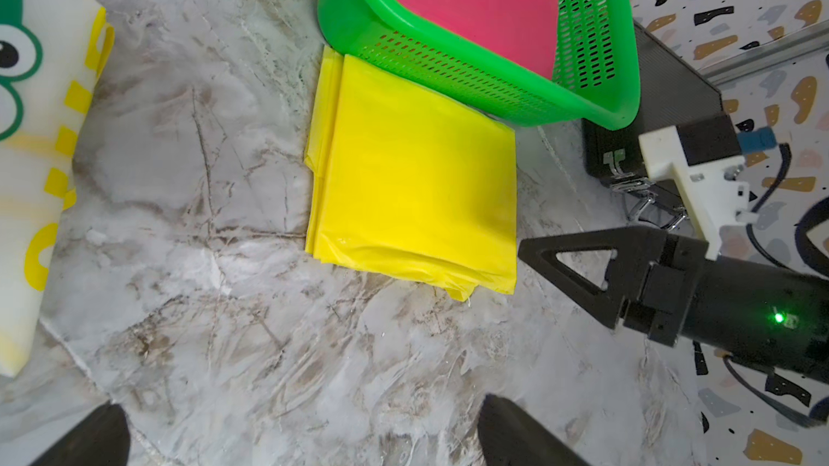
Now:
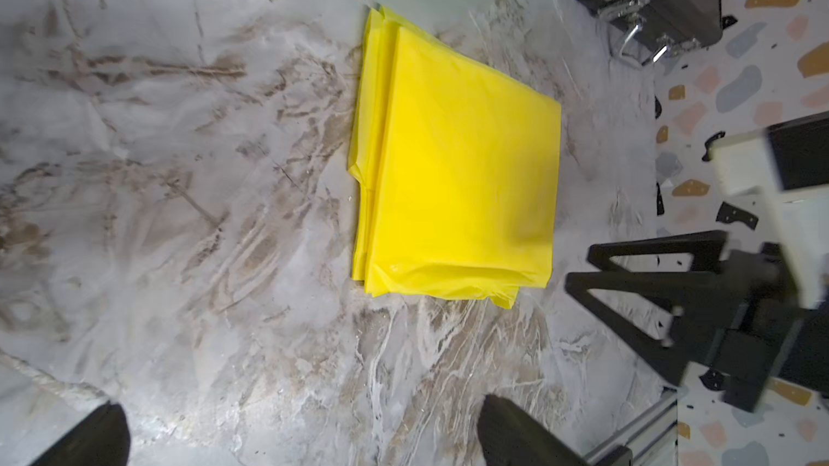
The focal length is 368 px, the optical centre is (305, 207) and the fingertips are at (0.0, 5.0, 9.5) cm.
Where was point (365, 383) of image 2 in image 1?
out of view
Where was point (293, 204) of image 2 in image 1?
[338, 335]
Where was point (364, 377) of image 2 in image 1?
out of view
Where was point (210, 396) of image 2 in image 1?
out of view
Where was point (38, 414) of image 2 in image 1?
out of view
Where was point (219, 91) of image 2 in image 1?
[294, 249]
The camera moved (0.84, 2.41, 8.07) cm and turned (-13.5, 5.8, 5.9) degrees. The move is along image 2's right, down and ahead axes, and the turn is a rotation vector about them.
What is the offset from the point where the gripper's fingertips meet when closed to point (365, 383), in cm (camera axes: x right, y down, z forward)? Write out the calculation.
In image 1: out of view, so can't triangulate
Depth by eye: about 24.7 cm
Right of the camera: about 4.1 cm
Down from the camera: about 11.0 cm
From the fingertips = (right, down, depth) - fingertips = (4.1, 11.0, 24.7) - (0.0, 5.0, 9.5) = (4.1, 6.0, 15.2) cm
Between the fingers? no
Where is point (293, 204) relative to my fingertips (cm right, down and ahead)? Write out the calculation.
In image 1: (338, 335)
Lens distortion: small, but non-square pixels can throw off triangulation
Depth by eye: about 21.9 cm
Right of the camera = (x - centre x) * depth / focal length = (293 - 305) * 21.9 / 368 = -0.7 cm
Down from the camera = (y - centre y) * depth / focal length = (204 - 207) * 21.9 / 368 = -0.2 cm
From the fingertips = (right, down, depth) - fingertips = (-0.7, -0.2, 21.9) - (0.0, 5.0, 9.5) = (-0.7, -5.2, 12.4) cm
Between the fingers? no
